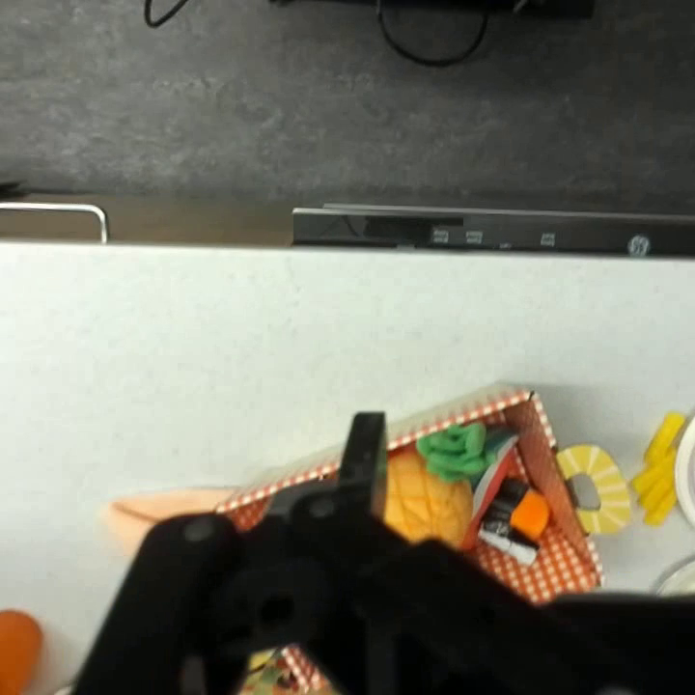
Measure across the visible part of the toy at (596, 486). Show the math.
Physical size ≈ 7.4 cm
Edges: (580, 445), (614, 532)
Apparent size = √((614 − 580)² + (532 − 445)²) = 93 px
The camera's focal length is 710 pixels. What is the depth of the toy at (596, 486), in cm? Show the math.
Distance from the camera = focal length × physical size ÷ apparent size = 710 × 7.4 ÷ 93 = 56.5 cm
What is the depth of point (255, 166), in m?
1.492
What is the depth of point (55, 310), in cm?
58.9
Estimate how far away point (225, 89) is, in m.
1.453
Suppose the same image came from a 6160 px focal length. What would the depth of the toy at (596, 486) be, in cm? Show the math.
Distance from the camera = focal length × physical size ÷ apparent size = 6160 × 7.4 ÷ 93 = 490.2 cm
